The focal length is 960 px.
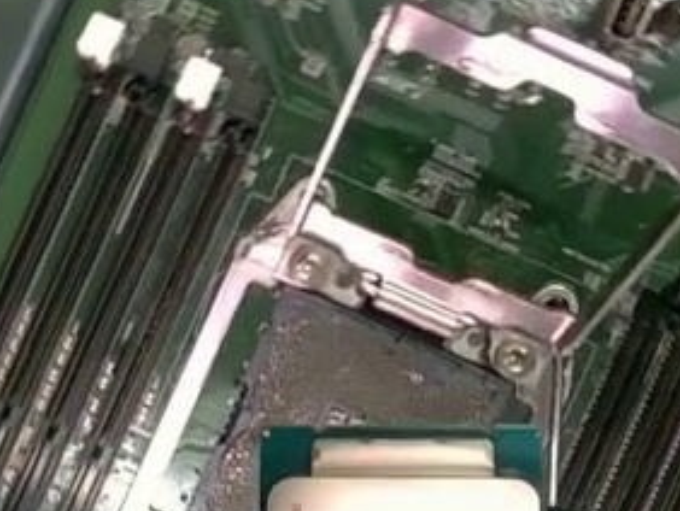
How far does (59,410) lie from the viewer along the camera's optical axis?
0.659ft

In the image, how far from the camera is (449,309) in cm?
19.5

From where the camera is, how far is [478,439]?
0.156 metres

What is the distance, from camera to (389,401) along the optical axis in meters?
0.202

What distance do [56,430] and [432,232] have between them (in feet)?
0.289

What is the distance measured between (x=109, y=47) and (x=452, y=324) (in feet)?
0.285

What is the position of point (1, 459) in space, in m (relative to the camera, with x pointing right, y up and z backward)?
(-0.070, -0.042, -0.203)

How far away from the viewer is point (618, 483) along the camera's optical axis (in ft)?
0.666

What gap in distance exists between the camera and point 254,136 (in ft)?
0.644

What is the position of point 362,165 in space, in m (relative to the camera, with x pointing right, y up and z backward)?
(0.005, 0.019, -0.200)

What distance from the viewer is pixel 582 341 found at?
0.202m

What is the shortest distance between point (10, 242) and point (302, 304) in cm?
6.2

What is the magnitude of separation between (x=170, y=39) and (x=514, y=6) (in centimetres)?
7.3

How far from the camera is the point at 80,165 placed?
0.641ft

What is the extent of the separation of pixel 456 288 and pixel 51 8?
99mm

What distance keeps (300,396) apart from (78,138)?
0.070 metres

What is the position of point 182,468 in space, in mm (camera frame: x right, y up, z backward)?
(-33, -44, -204)

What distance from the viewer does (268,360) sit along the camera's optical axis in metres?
0.200
